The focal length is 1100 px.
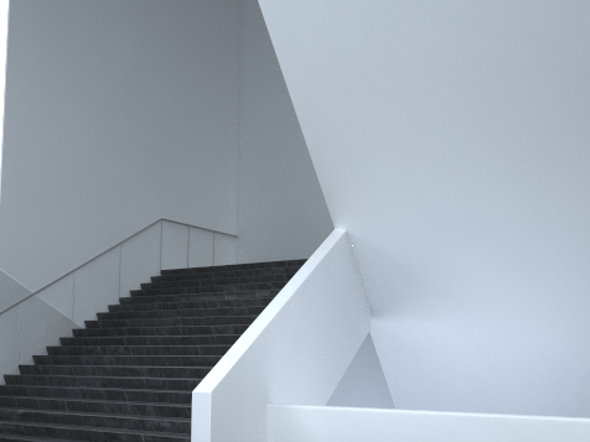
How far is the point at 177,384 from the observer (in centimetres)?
1567

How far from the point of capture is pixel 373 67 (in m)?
13.9

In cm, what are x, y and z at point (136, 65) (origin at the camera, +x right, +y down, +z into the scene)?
(-330, -326, 2278)

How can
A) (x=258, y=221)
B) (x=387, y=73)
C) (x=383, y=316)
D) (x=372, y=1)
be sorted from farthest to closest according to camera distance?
(x=258, y=221) > (x=383, y=316) > (x=387, y=73) > (x=372, y=1)

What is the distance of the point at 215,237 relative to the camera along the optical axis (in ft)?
83.4

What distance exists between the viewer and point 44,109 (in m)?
19.9

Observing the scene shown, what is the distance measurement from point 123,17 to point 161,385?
9379mm

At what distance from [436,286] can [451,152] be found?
3331mm

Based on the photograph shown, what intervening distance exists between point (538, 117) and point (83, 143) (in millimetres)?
10682

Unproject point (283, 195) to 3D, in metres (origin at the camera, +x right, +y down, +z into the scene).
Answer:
(-0.28, -0.60, 25.52)

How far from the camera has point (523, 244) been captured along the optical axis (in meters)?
14.8

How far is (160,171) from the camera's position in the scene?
2341cm

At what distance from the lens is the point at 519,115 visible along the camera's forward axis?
510 inches

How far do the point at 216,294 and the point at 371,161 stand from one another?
218 inches

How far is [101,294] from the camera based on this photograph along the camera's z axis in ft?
69.6

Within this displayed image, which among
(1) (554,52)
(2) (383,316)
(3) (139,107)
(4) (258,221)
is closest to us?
(1) (554,52)

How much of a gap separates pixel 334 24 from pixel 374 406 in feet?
37.4

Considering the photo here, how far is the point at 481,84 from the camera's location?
12.9 metres

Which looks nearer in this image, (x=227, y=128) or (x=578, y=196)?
(x=578, y=196)

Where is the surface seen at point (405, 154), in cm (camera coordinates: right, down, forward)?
(149, -90, 1489)

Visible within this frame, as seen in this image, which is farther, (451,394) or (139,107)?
(139,107)

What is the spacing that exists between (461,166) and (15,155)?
8544 mm

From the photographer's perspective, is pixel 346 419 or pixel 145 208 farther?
pixel 145 208
